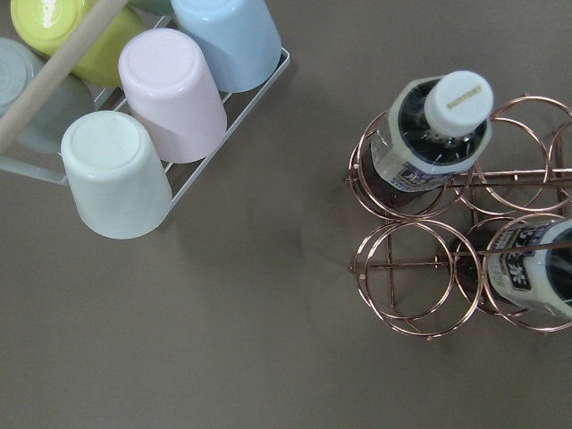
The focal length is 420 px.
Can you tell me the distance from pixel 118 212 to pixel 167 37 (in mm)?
132

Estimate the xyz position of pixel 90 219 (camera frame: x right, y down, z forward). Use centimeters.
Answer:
(-15.4, 0.2, 32.7)

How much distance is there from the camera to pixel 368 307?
425 millimetres

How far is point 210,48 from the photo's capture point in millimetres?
309

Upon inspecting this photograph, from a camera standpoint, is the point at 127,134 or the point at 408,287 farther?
the point at 408,287

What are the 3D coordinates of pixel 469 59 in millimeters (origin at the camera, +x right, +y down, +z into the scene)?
(189, -163, 428)

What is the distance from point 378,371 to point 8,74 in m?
0.404

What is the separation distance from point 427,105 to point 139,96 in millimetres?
187

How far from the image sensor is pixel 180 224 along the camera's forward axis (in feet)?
1.434

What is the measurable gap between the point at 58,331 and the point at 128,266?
0.331 ft

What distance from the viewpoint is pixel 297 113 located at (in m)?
0.435

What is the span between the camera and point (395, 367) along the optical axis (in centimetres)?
42.2

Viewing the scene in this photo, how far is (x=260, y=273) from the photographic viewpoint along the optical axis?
43.2 centimetres

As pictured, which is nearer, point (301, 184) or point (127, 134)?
point (127, 134)

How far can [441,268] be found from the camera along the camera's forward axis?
42.3 centimetres

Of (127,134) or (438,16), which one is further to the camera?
(438,16)

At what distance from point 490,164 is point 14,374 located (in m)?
0.543

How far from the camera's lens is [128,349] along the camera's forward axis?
0.434 metres

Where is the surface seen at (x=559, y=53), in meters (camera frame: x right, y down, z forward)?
(0.281, -0.168, 0.424)

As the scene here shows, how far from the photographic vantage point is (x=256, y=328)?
42.9 cm

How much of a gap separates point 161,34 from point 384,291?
30.8 centimetres
